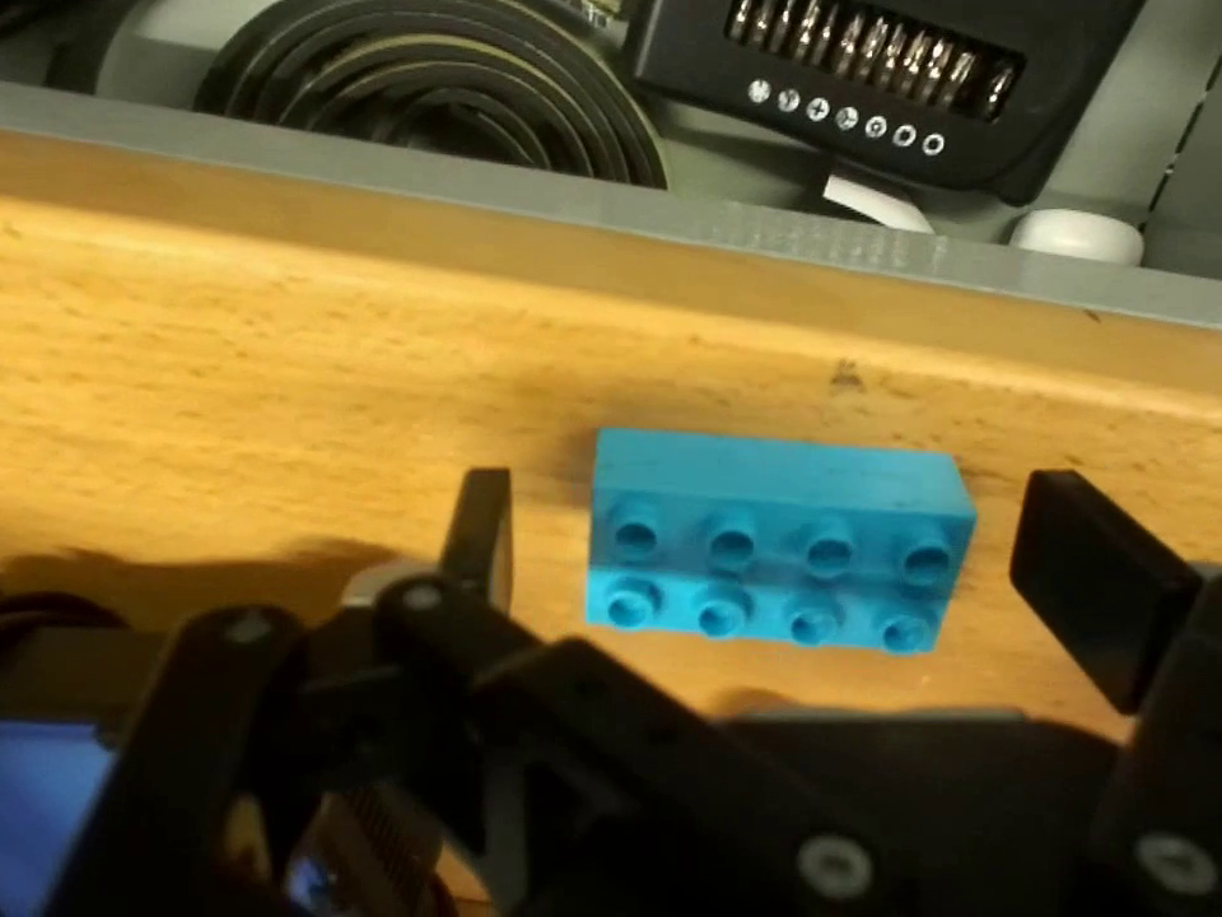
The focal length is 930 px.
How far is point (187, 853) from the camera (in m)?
0.075
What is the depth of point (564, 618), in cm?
21.2
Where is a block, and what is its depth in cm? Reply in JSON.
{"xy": [768, 539], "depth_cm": 16.5}
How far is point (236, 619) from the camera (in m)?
0.105
